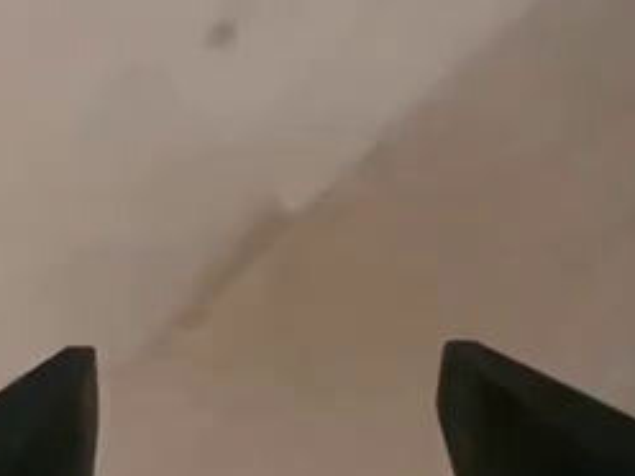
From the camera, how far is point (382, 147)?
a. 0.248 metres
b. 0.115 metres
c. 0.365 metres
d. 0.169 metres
d
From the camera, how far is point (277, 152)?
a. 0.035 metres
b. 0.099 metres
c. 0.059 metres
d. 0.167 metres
d
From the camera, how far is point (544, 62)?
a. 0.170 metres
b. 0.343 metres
a
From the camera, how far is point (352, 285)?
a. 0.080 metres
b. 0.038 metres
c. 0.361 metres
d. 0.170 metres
d
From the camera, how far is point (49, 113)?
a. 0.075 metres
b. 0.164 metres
b
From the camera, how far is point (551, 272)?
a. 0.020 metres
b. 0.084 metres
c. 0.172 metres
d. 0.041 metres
c
